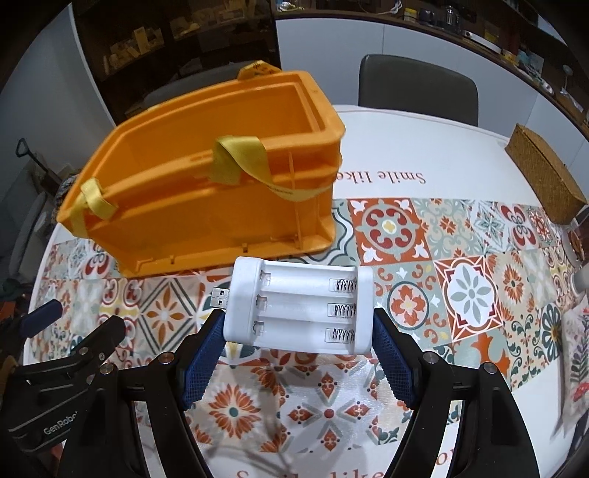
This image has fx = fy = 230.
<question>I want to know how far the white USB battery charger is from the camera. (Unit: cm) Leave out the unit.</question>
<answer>11.4</answer>
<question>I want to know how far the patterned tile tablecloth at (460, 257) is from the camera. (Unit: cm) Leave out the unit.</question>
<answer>23.8</answer>
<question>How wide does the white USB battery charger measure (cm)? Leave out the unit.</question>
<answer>4.7</answer>
